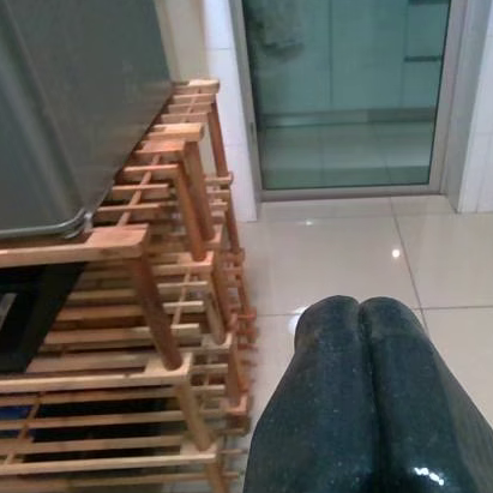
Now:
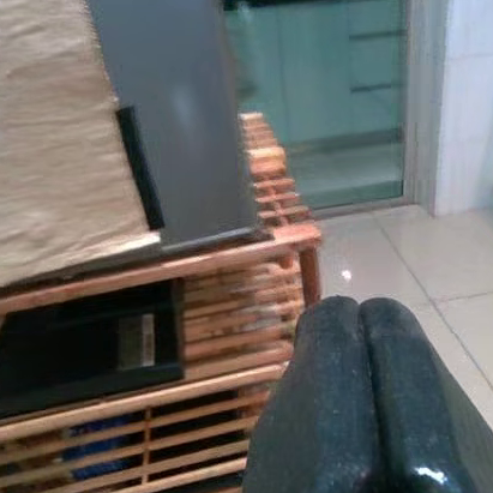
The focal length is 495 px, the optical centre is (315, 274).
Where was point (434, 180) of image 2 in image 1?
[461, 172]
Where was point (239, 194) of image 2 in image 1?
[35, 187]
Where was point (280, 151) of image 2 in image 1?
[196, 128]
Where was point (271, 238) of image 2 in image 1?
[84, 239]
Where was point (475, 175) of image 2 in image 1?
out of view
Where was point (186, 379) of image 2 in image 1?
[31, 371]
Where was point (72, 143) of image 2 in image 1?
out of view
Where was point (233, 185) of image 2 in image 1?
[24, 176]
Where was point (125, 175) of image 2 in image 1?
out of view
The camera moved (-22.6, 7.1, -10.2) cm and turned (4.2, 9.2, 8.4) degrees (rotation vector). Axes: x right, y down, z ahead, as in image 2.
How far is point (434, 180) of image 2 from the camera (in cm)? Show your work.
Same point in image 1: (461, 172)
Lens distortion: small
With the camera's turn undone = (461, 172) rotated by (-4.2, -9.2, -8.4) degrees = (364, 198)
Parallax in x = 364 - 434 = -70 px
Pixels from centre = 364 - 315 = 49 px
Depth = (focal length · move right - pixels from centre · move ahead) / parallax = (495 · (-22.6) - 49 · (-10.2)) / (-70) = (-11187 - (-499.8)) / (-70) = -10687.2 / (-70) = 152.7 cm
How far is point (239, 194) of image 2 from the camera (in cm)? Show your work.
Same point in image 1: (35, 187)
Lens distortion: small
With the camera's turn undone = (35, 187) rotated by (-4.2, -9.2, -8.4) degrees = (-87, 268)
Parallax in x = -87 - 239 = -326 px
Pixels from centre = -87 - 315 = -402 px
Depth = (focal length · move right - pixels from centre · move ahead) / parallax = (495 · (-22.6) - (-402) · (-10.2)) / (-326) = (-11187 - 4100.4) / (-326) = -15287.4 / (-326) = 46.9 cm
